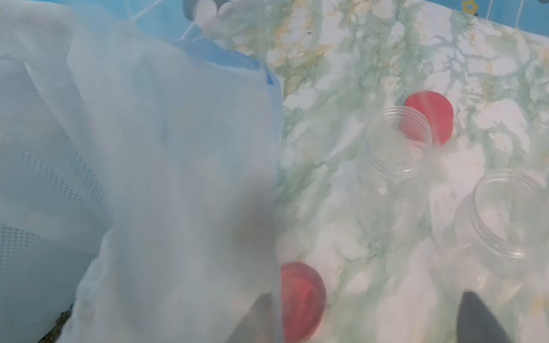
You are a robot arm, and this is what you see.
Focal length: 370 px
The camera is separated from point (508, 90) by 0.46 m.
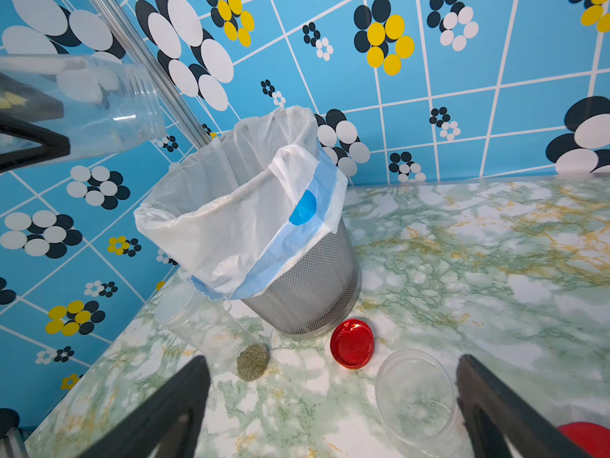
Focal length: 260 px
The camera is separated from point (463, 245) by 0.41 m.
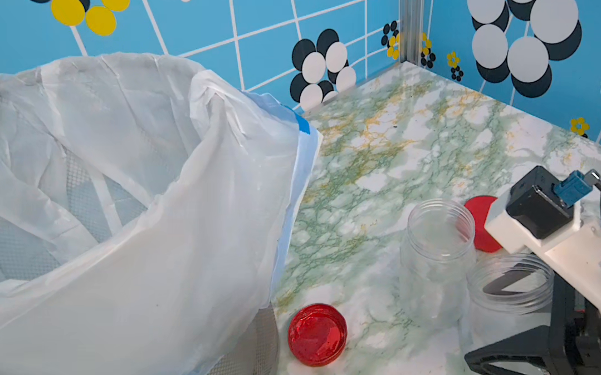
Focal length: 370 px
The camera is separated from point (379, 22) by 0.78 m.
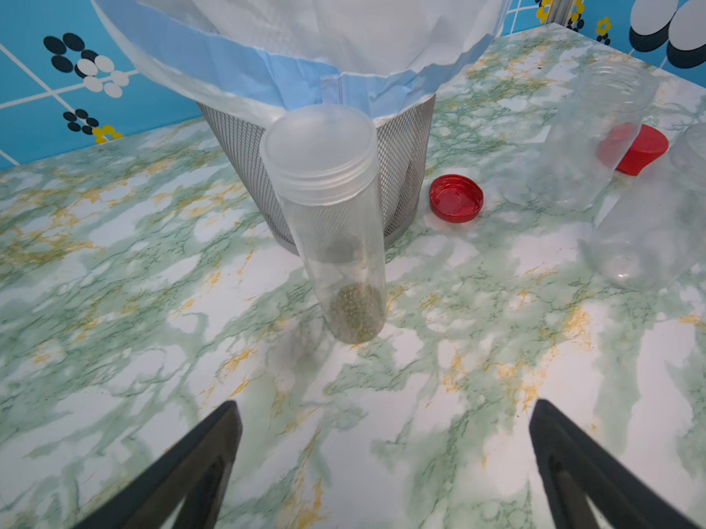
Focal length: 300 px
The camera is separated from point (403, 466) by 0.22 m.
